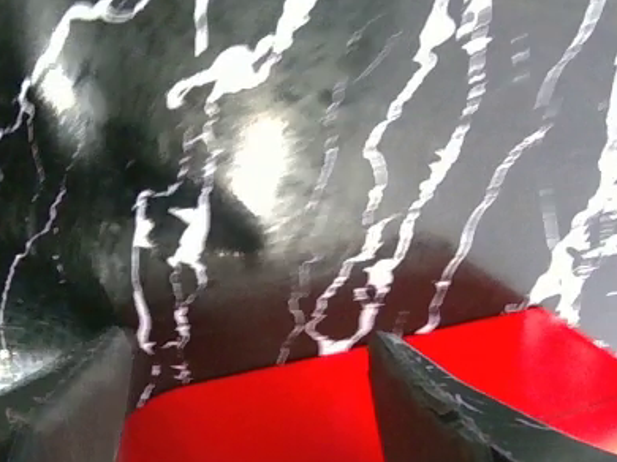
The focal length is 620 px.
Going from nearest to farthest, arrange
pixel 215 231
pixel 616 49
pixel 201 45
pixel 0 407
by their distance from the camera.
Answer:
pixel 0 407 → pixel 201 45 → pixel 215 231 → pixel 616 49

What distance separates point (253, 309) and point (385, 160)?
5.3 cm

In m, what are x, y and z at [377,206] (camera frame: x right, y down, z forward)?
(0.019, -0.007, 0.174)

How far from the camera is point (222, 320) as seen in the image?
163 millimetres

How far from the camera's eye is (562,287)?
0.807ft

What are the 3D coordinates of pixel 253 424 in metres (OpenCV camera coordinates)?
(-0.014, 0.050, 0.157)

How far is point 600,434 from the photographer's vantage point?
6.84 inches

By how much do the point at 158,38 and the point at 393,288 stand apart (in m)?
0.11

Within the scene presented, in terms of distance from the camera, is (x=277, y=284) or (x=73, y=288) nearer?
(x=73, y=288)

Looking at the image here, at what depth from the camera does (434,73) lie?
0.538ft

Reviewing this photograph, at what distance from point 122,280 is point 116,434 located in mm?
35

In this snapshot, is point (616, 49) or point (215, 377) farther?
point (616, 49)

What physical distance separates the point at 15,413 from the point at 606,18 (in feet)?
0.62

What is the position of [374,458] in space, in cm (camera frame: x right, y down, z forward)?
(1.6, 5.7, 15.3)

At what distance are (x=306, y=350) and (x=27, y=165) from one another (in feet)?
0.32

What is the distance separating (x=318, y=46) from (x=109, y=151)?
53 millimetres

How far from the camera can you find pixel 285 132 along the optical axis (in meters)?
0.15

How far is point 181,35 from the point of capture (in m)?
0.12

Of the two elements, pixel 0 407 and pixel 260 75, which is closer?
pixel 0 407

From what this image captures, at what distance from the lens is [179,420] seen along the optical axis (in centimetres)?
15.6

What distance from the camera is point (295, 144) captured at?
0.15 metres

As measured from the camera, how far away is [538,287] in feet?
0.78

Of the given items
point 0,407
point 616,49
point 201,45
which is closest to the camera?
point 0,407
